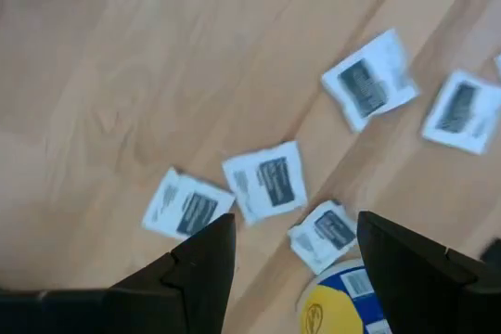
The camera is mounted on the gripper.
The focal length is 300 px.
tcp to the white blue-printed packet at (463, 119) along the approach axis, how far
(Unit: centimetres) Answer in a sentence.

For the fingertips to be even with the white blue-printed packet at (463, 119), the arm must advance 12.5 cm.

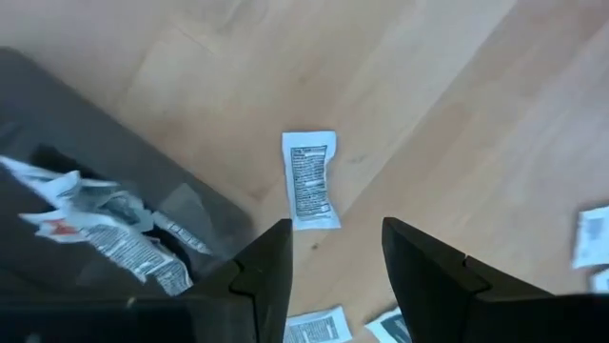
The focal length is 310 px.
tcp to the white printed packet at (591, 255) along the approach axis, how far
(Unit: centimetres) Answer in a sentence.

For the fingertips to be even with the white printed packet at (591, 255), the arm must advance 8.3 cm.

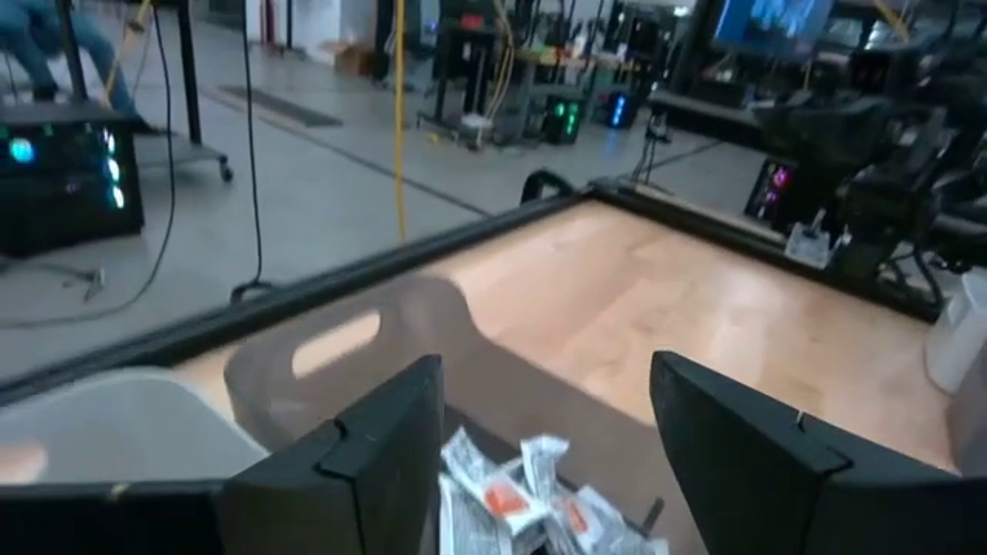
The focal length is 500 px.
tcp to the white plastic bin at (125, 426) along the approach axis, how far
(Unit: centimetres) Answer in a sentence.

For the fingertips to be even with the white plastic bin at (125, 426), the arm must advance 5.6 cm.

